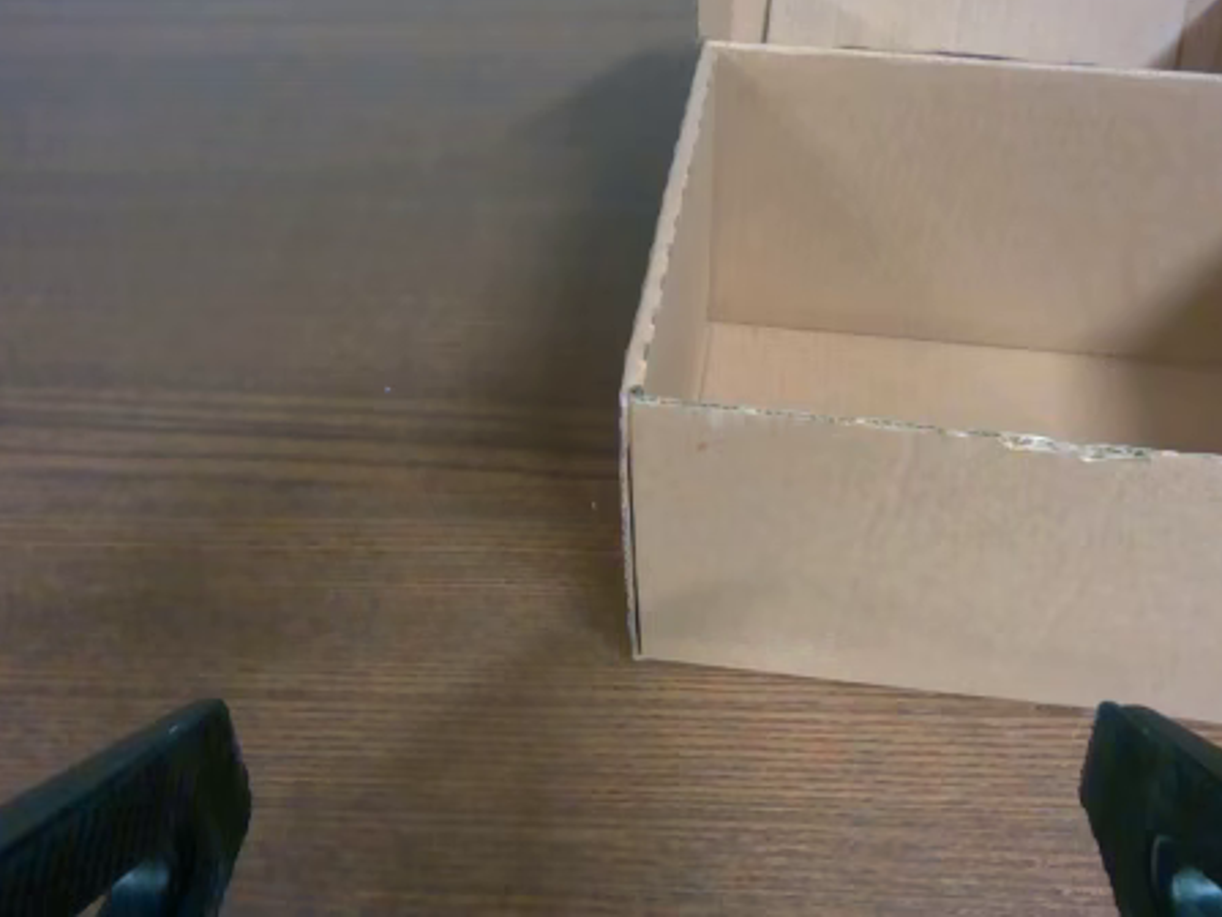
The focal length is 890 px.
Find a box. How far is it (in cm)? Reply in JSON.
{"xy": [1089, 397], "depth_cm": 29.4}
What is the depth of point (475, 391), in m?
0.297
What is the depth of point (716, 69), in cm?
24.8
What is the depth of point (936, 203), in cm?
27.1
